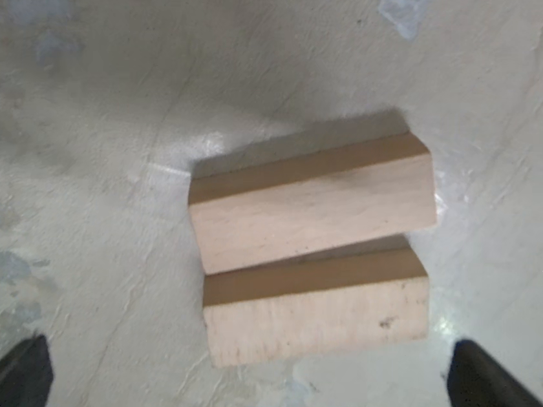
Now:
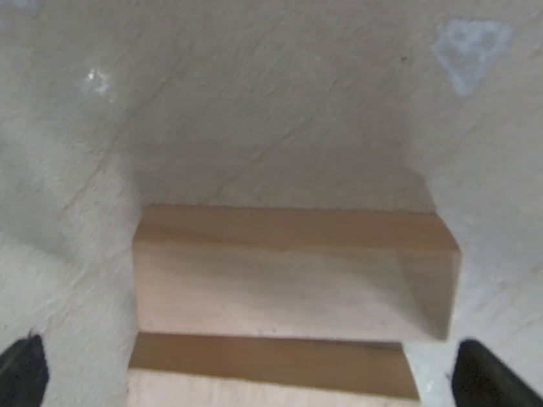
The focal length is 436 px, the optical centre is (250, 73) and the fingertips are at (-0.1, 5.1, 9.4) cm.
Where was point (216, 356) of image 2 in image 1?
[268, 280]
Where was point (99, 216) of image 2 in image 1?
[155, 198]
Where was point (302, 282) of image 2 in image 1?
[319, 204]
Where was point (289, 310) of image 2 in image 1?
[315, 229]
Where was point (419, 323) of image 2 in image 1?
[414, 214]
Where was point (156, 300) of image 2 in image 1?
[214, 246]
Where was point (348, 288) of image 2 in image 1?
[354, 200]
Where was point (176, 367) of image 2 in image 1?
[239, 297]
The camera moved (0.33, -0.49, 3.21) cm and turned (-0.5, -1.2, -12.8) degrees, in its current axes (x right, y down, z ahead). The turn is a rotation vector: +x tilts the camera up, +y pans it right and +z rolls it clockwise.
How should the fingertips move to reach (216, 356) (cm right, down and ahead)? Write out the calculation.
In image 1: (268, 280)
Lens distortion: small
Without the rotation = (268, 280) rotated by (0.5, 1.2, 12.8) degrees = (231, 275)
Shift in y = 275 − 356 = -81 px
Pixels from centre = 275 − 73 = 202 px
Depth = (focal length × move down − pixels from centre × move ahead) / shift = (436 × (-0.49) − 202 × 3.21) / (-81) = (-213.64 − 648.42) / (-81) = -862.06 / (-81) = 10.6 cm
Right of the camera ≈ -0.8 cm
Down from the camera ≈ 6.5 cm
From the fingertips = (right, down, depth) − fingertips = (-0.8, 6.5, 10.6) − (-0.1, 5.1, 9.4) = (-0.7, 1.4, 1.2) cm
If I closed now, would that point be between the fingertips? maybe
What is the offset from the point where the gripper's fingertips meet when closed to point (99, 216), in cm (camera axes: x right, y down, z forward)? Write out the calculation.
In image 1: (155, 198)
Lens distortion: small
Without the rotation = (155, 198) rotated by (0.5, 1.2, 12.8) degrees = (140, 170)
Shift in y = 170 − 216 = -46 px
Pixels from centre = 170 − 73 = 97 px
Depth = (focal length × move down − pixels from centre × move ahead) / shift = (436 × (-0.49) − 97 × 3.21) / (-46) = (-213.64 − 311.37) / (-46) = -525.01 / (-46) = 11.4 cm
Right of the camera ≈ -3.9 cm
Down from the camera ≈ 3.5 cm
From the fingertips = (right, down, depth) − fingertips = (-3.9, 3.5, 11.4) − (-0.1, 5.1, 9.4) = (-3.8, -1.6, 2.0) cm
If I closed now, would that point be between the fingertips? no
